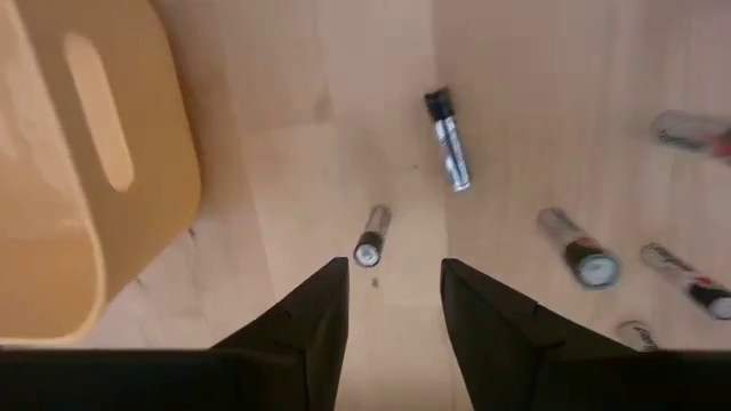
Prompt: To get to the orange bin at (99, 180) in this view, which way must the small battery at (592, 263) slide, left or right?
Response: left

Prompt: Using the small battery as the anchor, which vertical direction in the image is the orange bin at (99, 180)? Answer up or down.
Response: up

